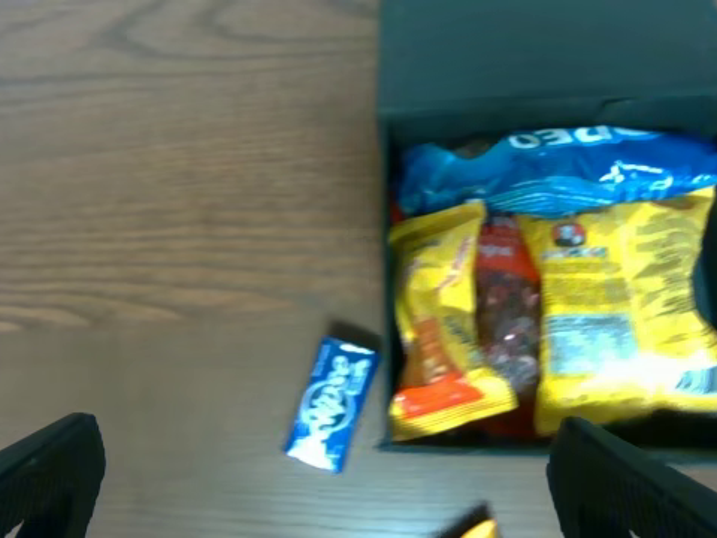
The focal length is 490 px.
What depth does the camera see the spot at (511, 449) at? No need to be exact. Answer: The distance from the camera to the spot at (511, 449) comes out to 25 centimeters.
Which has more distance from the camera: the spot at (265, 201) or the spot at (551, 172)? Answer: Comparing the spot at (551, 172) with the spot at (265, 201), the object at greater depth is the spot at (265, 201).
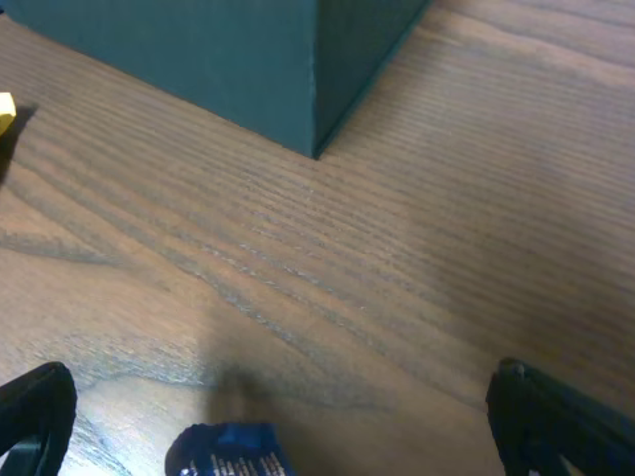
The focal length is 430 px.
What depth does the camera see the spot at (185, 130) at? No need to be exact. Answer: The distance from the camera to the spot at (185, 130) comes out to 20 centimeters.
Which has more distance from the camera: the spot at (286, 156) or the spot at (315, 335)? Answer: Comparing the spot at (315, 335) with the spot at (286, 156), the object at greater depth is the spot at (286, 156).
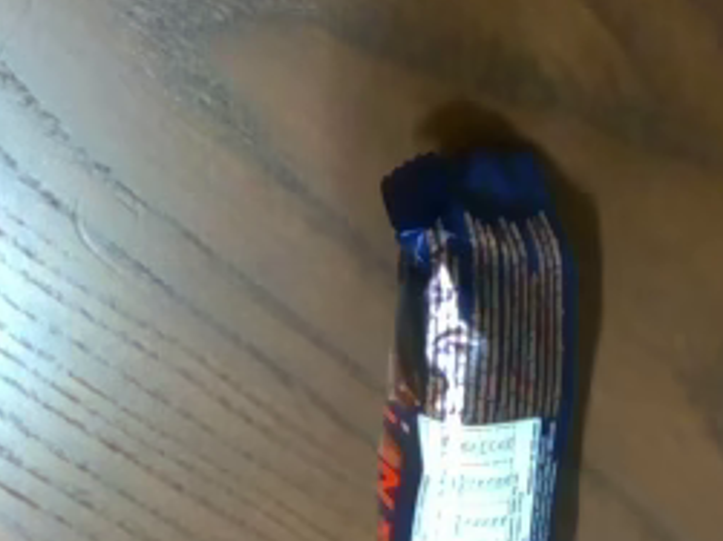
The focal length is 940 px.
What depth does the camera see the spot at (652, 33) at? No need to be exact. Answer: The distance from the camera to the spot at (652, 33) comes out to 18 centimeters.
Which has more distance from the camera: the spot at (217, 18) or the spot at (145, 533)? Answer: Comparing the spot at (145, 533) with the spot at (217, 18), the object at greater depth is the spot at (145, 533).
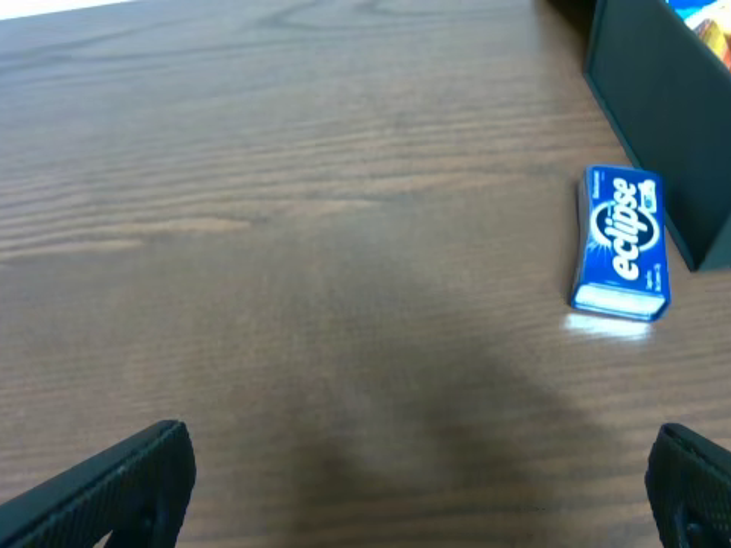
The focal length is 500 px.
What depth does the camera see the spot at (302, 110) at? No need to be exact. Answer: The distance from the camera to the spot at (302, 110) comes out to 35 centimeters.
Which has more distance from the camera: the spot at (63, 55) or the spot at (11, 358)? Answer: Comparing the spot at (11, 358) with the spot at (63, 55), the object at greater depth is the spot at (63, 55).
